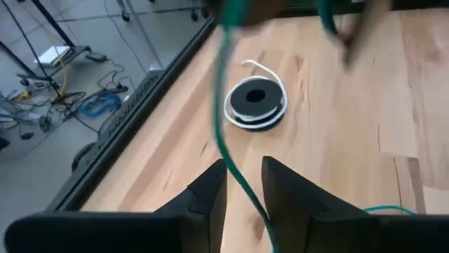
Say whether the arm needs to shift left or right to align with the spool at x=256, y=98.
Right.

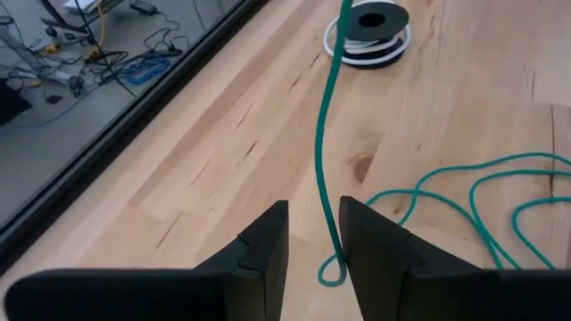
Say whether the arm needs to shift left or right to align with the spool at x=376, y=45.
Right.

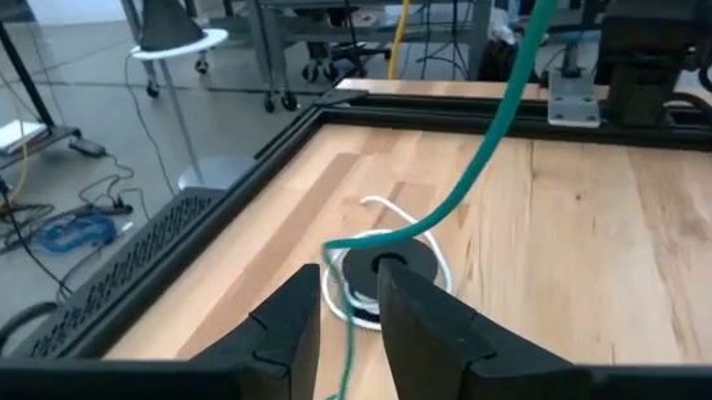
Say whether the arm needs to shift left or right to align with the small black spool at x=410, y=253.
Right.

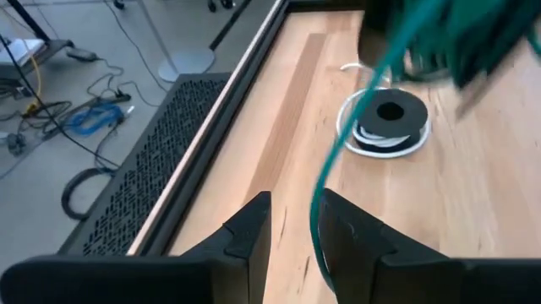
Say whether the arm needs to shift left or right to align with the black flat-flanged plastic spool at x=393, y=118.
Right.

